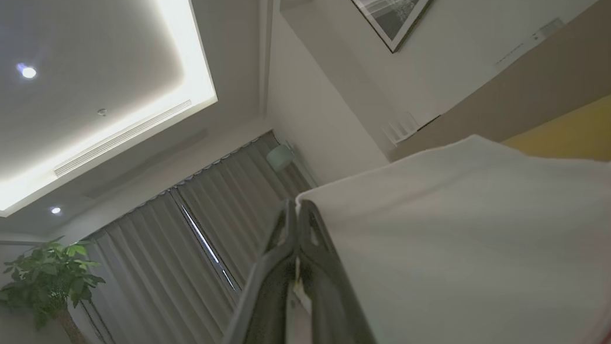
From where the picture was taken, the spot at (28,231) is about 2.85m away.
From where the picture was taken, the spot at (66,285) is about 2.33m away.
From where the picture was taken, the spot at (147,82) is about 2.39m away.
From where the picture was taken, the spot at (27,279) is about 2.16m away.
